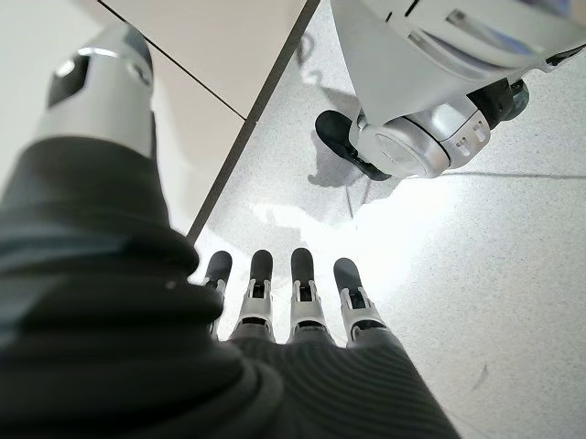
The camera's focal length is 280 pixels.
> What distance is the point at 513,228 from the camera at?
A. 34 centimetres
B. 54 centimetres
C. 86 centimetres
B. 54 centimetres
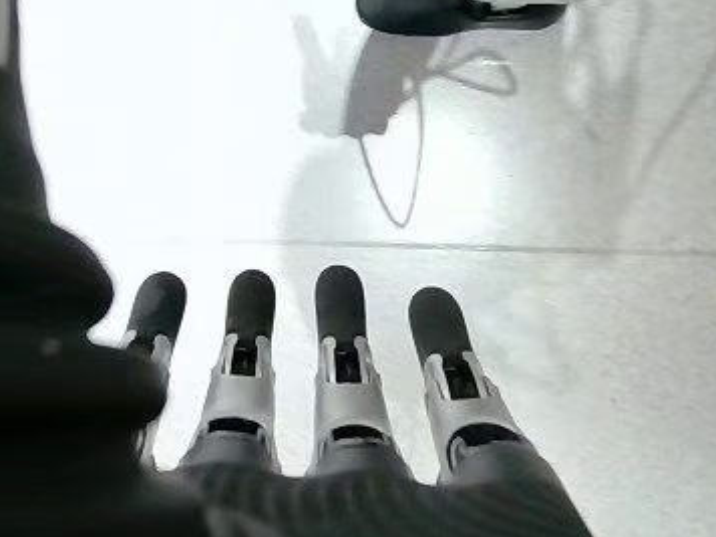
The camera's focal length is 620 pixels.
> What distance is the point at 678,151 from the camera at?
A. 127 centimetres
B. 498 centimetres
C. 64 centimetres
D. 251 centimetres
C. 64 centimetres
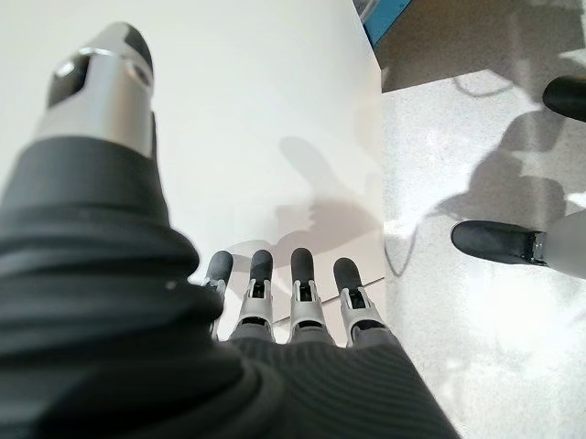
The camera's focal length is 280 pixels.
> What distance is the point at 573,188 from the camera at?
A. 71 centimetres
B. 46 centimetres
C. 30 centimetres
B. 46 centimetres
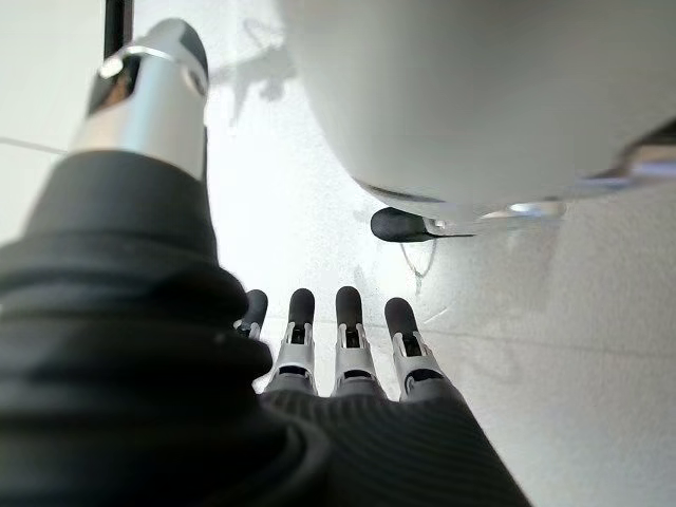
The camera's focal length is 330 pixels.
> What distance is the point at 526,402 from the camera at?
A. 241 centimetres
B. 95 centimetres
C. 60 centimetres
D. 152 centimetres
C. 60 centimetres
